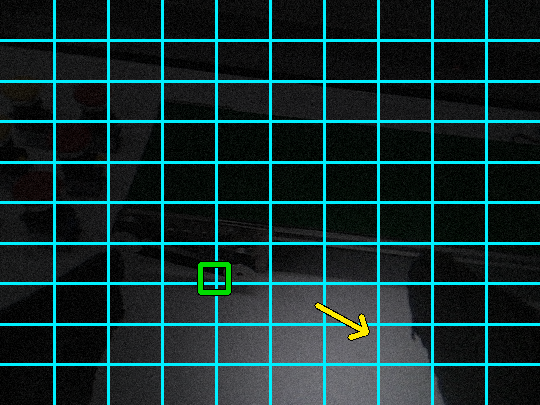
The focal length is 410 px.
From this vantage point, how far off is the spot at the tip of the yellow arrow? 14.5 inches
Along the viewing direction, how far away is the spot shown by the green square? 15.2 inches
